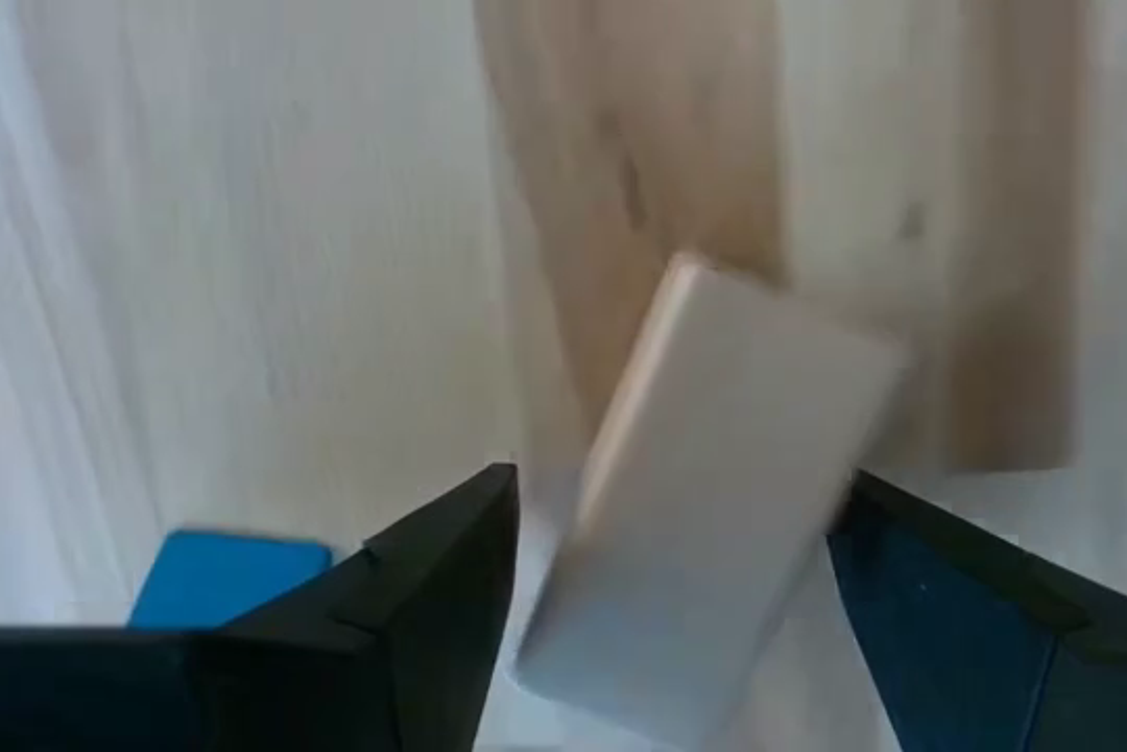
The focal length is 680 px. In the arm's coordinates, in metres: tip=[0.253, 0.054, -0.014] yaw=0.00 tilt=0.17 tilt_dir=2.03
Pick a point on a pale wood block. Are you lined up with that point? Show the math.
Pale wood block: pixel (702, 491)
Spot straight below the gripper: (685, 500)
Gap right in the picture ≈ 0.002 m
Gap up in the picture ≈ 0.009 m
Picture right, in the arm's axes = (cos(yaw), sin(yaw)) = (cos(0.00), sin(0.00)) = (1.000, 0.000)
Picture up, in the arm's axes = (-sin(yaw), cos(yaw)) = (0.000, 1.000)
Move = gap right * picture right + gap up * picture up = 0.002 * (1.000, 0.000) + 0.009 * (0.000, 1.000) = (0.002, 0.009) m
Target = tip + move = (0.253, 0.054) + (0.002, 0.009) = (0.255, 0.063) m
Distance to move = sqrt(0.002^2 + 0.009^2) = 0.009 m
Lined up (within 0.02 m)? 0.009 < 0.02, so yes
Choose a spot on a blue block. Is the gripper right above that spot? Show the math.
Blue block: pixel (222, 575)
Spot straight below the gripper: (685, 500)
Gap right in the picture ≈ -0.080 m
Gap up in the picture ≈ -0.015 m
Picture right, in the arm's axes = (cos(yaw), sin(yaw)) = (cos(0.00), sin(0.00)) = (1.000, 0.000)
Picture up, in the arm's axes = (-sin(yaw), cos(yaw)) = (0.000, 1.000)
Move = gap right * picture right + gap up * picture up = -0.080 * (1.000, 0.000) + (-0.015) * (0.000, 1.000) = (-0.080, -0.015) m
Target = tip + move = (0.253, 0.054) + (-0.080, -0.015) = (0.173, 0.039) m
Distance to move = sqrt((-0.080)^2 + (-0.015)^2) = 0.081 m
Lined up (within 0.02 m)? 0.081 >= 0.02, so no
